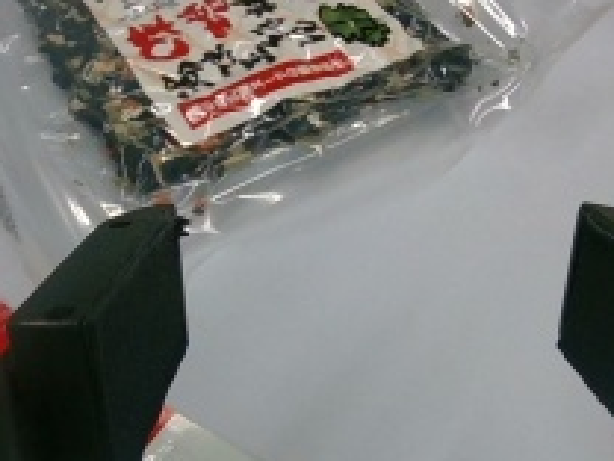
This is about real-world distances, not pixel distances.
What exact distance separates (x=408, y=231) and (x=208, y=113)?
0.09 metres

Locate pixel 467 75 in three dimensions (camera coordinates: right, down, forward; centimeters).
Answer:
(7.1, -6.8, 28.6)

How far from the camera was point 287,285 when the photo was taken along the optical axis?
23.5 centimetres

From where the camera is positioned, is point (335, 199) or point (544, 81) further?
point (544, 81)

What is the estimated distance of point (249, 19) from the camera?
11.47 inches

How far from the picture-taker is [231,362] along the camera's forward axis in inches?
8.48

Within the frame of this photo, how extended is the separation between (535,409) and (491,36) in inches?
6.95

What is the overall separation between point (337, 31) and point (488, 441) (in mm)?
186

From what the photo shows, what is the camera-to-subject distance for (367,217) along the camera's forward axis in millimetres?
257

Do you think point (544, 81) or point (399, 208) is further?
point (544, 81)

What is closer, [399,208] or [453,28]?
[399,208]

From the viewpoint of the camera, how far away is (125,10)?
0.29 meters

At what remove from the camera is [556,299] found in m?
0.24

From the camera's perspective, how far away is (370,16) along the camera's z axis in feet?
0.98

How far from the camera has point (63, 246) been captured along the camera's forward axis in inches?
8.86

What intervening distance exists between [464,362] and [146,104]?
157 mm

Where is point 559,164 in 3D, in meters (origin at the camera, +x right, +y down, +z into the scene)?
(0.113, -0.029, 0.283)

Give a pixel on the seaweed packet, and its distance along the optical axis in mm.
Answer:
(243, 42), 282 mm
